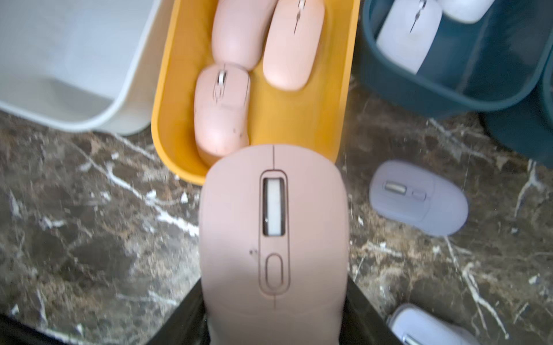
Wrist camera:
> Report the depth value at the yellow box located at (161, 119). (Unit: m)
0.173 m, roughly.
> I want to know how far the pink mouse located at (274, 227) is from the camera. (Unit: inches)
Approximately 2.8 in.
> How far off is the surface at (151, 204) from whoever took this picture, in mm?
229 mm.
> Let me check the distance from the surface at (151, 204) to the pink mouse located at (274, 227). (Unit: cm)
My estimate is 21.6 cm.
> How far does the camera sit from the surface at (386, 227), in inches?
Somewhere near 8.9 in.
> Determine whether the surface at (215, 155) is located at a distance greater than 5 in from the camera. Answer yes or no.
Yes.
